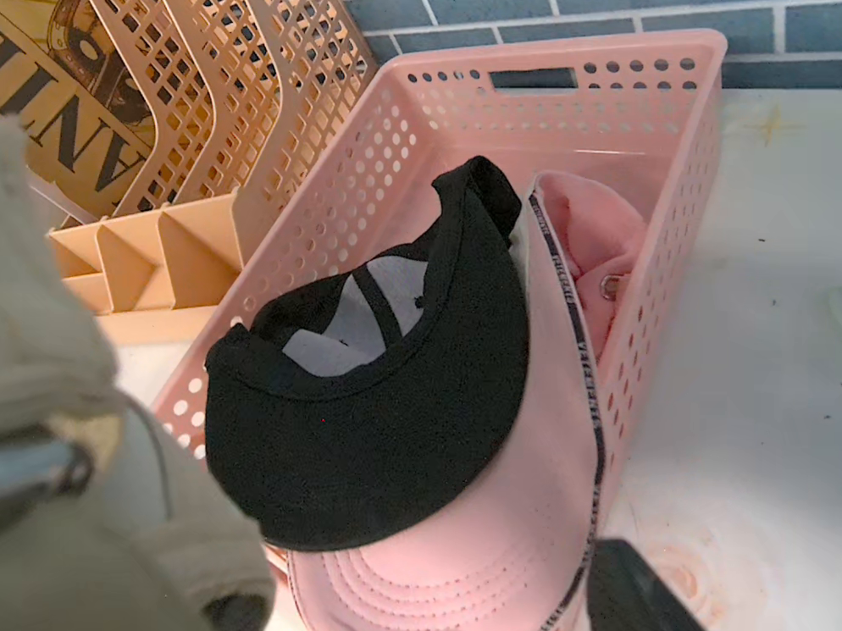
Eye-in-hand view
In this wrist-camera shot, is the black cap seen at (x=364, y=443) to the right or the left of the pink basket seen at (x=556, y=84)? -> Left
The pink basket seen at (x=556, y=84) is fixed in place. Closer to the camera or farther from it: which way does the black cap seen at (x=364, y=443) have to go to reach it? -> Farther
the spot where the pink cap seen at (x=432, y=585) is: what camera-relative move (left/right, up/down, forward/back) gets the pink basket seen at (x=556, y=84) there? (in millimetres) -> Left: 100 mm; down: 226 mm; back: 212 mm
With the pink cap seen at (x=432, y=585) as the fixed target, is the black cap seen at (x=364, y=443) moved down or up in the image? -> Down
